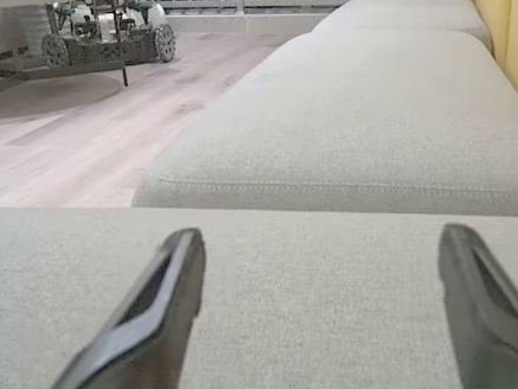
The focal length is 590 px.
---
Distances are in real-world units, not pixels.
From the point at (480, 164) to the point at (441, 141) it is sixty-four millimetres.
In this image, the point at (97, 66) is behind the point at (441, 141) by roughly two thousand sixteen millimetres.
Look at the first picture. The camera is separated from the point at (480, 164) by six hundred seventy-five millimetres.
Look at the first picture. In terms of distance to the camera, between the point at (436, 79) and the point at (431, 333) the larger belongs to the point at (436, 79).
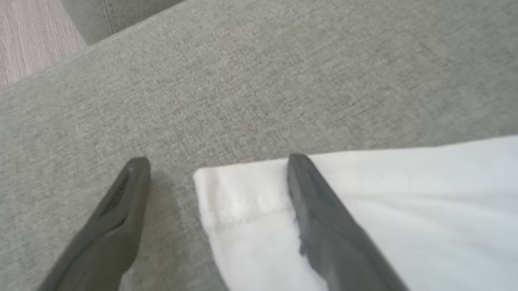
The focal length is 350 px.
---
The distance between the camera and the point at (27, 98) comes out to one hundred eighteen millimetres.
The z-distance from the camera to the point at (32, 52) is four hundred ninety-eight millimetres.
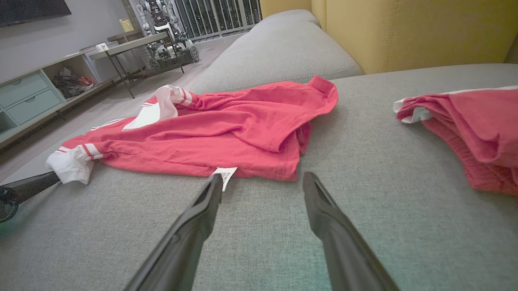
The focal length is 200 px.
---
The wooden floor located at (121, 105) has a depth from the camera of one thousand eight hundred fifty millimetres.
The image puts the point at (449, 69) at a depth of three hundred thirty-nine millimetres.
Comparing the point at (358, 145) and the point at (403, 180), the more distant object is the point at (358, 145).
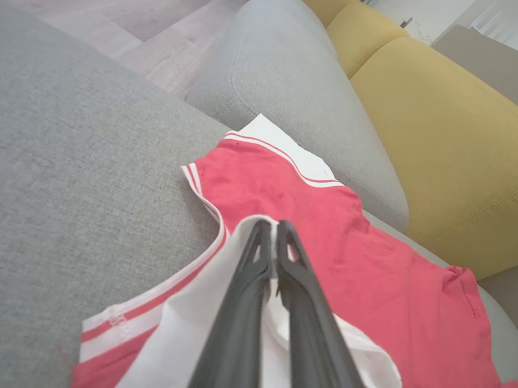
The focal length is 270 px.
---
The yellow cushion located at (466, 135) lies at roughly six hundred forty-one millimetres from the camera.
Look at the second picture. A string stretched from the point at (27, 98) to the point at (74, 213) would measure fifty-three millimetres.
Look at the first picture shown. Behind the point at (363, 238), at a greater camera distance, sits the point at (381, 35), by nine hundred eight millimetres.
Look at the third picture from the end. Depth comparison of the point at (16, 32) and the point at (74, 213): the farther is the point at (16, 32).
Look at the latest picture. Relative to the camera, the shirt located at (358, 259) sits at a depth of two hundred forty-five millimetres.
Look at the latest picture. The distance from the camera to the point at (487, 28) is one thousand three hundred millimetres.
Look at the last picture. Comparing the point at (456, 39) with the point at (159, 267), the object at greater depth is the point at (456, 39).
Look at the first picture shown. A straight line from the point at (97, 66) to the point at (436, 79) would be two thousand seventy-five millimetres long.
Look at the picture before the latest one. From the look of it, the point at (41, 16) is one thousand seven hundred ninety-one millimetres from the camera.
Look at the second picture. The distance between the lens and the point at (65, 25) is five hundred nine millimetres.
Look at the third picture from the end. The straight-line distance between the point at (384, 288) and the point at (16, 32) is six hundred forty-one millimetres.
